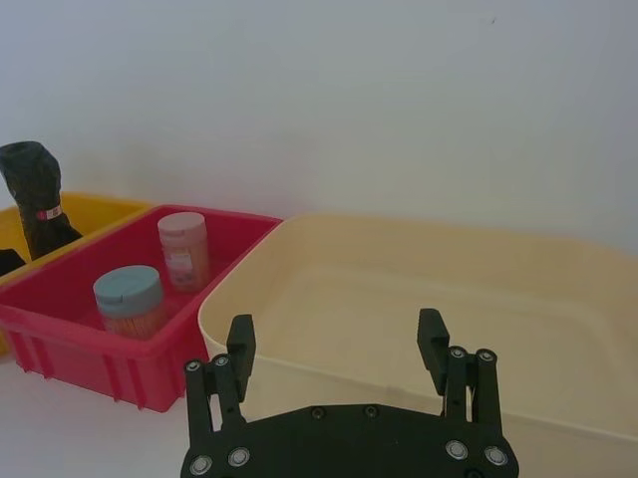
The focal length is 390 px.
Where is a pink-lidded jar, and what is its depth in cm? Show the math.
Location: (182, 229)
Edge pixels: (179, 213), (191, 291)
Size in pixels = √((191 − 179)² + (291 − 213)²) = 79 px
Real size ≈ 8.9 cm
Distance = focal length × real size ÷ size in pixels = 390 × 8.9 ÷ 79 = 43.9 cm
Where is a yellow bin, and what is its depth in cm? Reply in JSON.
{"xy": [94, 214], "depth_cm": 54.2}
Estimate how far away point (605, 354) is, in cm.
36.1
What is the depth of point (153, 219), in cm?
49.1
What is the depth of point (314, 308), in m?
0.427
